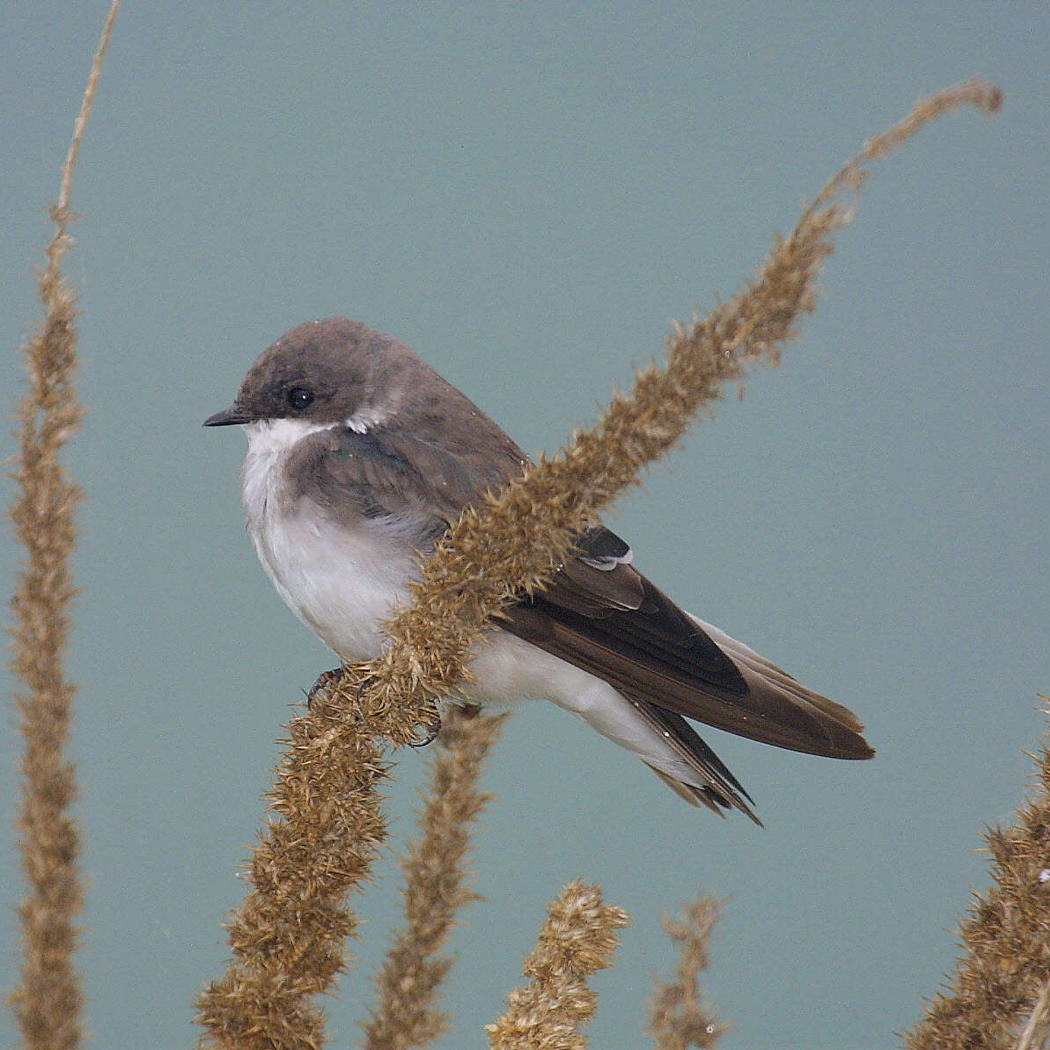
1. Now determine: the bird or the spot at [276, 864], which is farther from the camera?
the bird
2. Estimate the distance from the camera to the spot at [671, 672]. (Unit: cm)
32.2 centimetres
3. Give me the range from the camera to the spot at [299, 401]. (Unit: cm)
35.1 centimetres
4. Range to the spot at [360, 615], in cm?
33.1 centimetres
